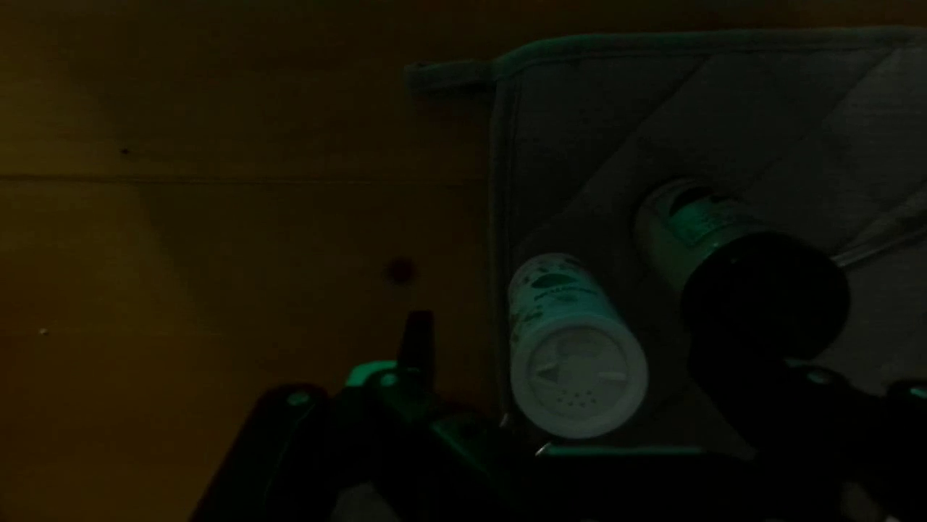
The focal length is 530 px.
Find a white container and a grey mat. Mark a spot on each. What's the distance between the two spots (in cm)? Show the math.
White container: pixel (579, 378), depth ≈ 16.3 cm
Grey mat: pixel (616, 123), depth ≈ 23.0 cm
Offset in the image plane ≈ 10.0 cm
Depth offset = 23.0 − 16.3 = 6.7 cm
Total distance = √(offset in the image plane² + depth offset²) = √(10.0² + 6.7²) = 12.0 cm
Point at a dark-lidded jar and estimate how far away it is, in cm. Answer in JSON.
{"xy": [768, 294], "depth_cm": 15.9}
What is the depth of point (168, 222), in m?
0.25
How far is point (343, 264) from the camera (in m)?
0.26
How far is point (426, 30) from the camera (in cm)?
22.9
